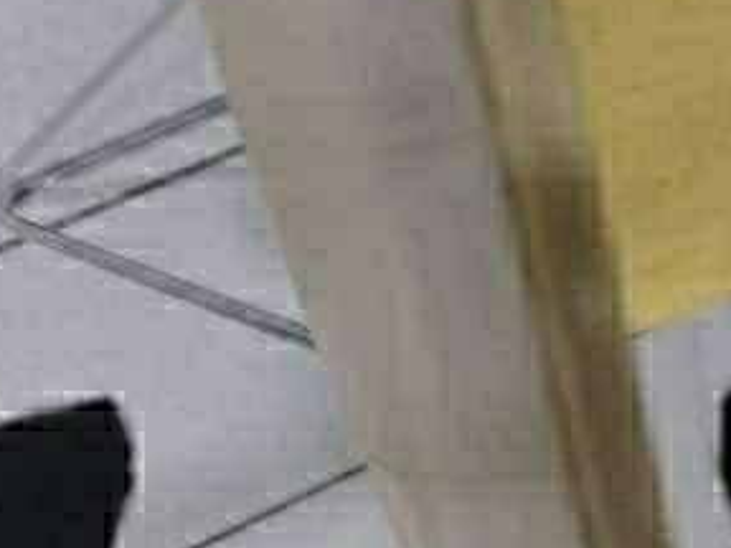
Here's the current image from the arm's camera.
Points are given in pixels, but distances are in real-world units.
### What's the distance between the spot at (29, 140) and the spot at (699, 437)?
509 mm

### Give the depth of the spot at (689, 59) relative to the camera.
612 mm

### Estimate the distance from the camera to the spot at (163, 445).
1004 mm

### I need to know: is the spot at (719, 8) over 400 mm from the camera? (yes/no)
yes

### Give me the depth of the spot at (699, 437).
1150 mm

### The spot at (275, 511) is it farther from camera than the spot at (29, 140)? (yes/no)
yes

